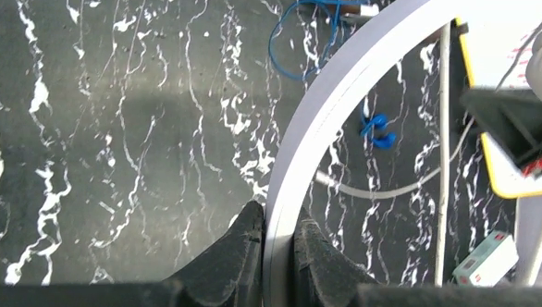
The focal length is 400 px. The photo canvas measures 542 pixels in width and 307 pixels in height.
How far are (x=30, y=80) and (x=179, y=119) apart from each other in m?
0.135

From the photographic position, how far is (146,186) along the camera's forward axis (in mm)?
410

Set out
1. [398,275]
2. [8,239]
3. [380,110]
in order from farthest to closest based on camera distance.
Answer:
[398,275] → [380,110] → [8,239]

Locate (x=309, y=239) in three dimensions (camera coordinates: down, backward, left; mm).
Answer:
(23, -105, -10)

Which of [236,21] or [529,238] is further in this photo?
[529,238]

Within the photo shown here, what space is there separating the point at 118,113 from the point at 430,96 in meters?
0.424

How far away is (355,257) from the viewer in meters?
0.539

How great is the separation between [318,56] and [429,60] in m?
0.190

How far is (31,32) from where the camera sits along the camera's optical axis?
357 millimetres

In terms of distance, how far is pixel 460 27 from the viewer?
555 mm

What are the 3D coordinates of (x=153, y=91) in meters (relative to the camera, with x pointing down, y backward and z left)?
(-0.062, -0.407, 0.118)

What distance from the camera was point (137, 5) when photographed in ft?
1.292

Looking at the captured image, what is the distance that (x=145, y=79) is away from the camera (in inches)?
15.83

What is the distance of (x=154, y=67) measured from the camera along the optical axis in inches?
15.96

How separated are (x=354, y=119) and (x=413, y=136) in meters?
0.109

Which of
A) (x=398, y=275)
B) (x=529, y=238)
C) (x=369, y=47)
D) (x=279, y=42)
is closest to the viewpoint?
(x=369, y=47)

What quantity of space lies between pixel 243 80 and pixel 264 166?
0.329ft

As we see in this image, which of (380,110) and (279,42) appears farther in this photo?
(380,110)

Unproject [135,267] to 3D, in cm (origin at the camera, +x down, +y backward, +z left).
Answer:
(11.7, -41.0, 13.9)

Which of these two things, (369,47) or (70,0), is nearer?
(369,47)

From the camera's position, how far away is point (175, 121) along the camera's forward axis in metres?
0.418

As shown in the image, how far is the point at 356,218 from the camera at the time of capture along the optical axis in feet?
1.753

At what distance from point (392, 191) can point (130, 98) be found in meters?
0.365
